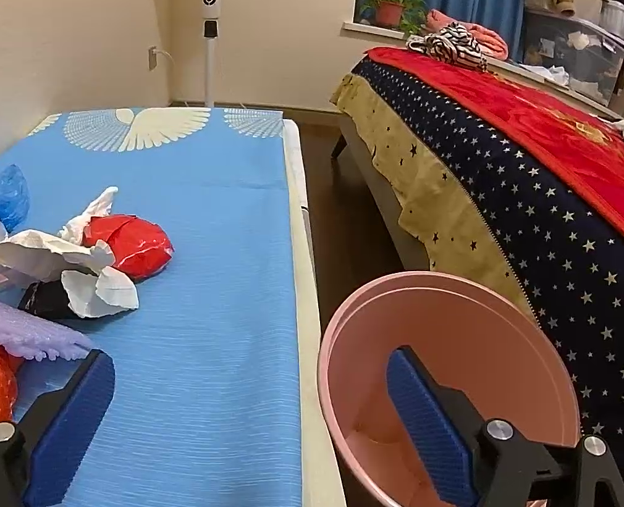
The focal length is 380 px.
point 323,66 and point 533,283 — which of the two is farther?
point 323,66

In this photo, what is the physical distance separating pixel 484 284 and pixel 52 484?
461 millimetres

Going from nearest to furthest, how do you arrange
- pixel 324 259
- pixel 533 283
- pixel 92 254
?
pixel 92 254
pixel 533 283
pixel 324 259

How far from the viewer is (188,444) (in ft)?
0.602

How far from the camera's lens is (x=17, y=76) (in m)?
0.441

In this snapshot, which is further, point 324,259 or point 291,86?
point 291,86

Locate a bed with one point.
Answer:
(589, 232)

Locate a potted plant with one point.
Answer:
[388,0]

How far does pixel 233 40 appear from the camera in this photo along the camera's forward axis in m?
1.375

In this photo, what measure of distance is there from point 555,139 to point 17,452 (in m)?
0.560

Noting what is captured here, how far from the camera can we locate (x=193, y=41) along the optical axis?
136.0 centimetres

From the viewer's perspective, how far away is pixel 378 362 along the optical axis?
1.285 feet

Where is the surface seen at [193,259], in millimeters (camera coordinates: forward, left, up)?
(315, 102, -5)

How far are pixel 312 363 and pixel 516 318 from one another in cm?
22.8

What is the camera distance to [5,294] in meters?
0.240

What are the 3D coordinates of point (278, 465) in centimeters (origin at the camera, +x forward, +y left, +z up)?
(17.5, 1.4, -11.0)

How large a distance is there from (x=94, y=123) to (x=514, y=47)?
2.531 metres

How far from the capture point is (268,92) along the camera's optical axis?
1548 millimetres

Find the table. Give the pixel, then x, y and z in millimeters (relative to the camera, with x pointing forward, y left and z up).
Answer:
(188, 220), at (362, 121, 33)

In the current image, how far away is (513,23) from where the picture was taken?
1.891 metres
